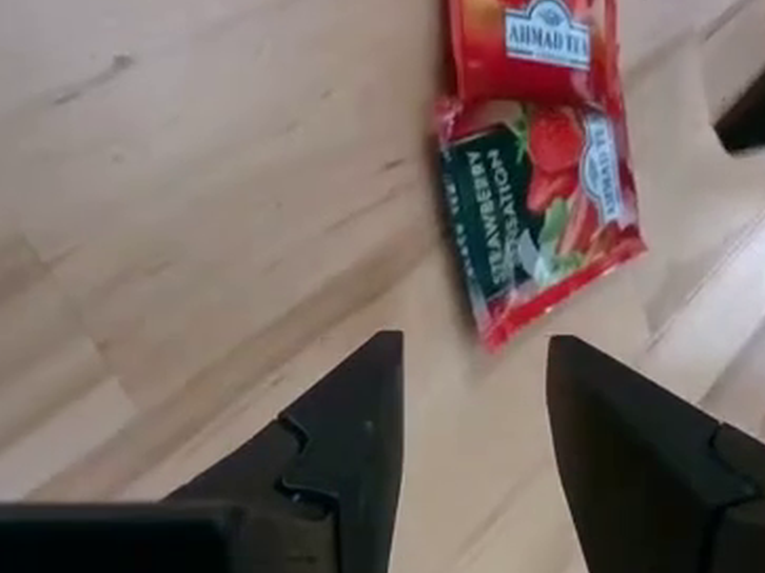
Query: Along the gripper's forward direction, how far do the fingertips have left to the red strawberry sachet at pixel column 536, row 169? Tell me briefly.
Result: 8.2cm or so.
Query: how do i move the hand so it points straight at the red strawberry sachet at pixel column 536, row 169, left/right and up/down
Answer in a sentence.
Result: Slide 1.9cm to the right and 1.3cm up.
